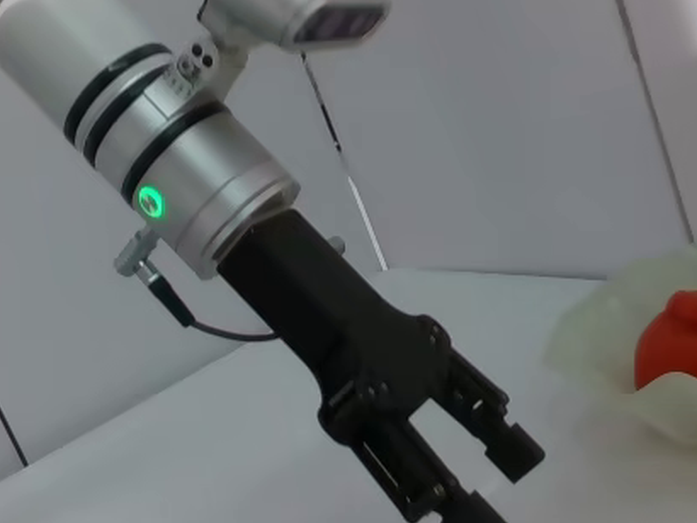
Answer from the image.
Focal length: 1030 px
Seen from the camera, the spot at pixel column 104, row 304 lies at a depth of 95 cm.
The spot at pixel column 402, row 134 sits 95 cm from the camera.
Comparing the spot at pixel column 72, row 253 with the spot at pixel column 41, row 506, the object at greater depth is the spot at pixel column 72, row 253.
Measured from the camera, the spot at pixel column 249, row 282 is 41 cm away.
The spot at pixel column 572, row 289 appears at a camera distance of 82 cm.
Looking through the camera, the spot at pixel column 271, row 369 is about 91 cm away.
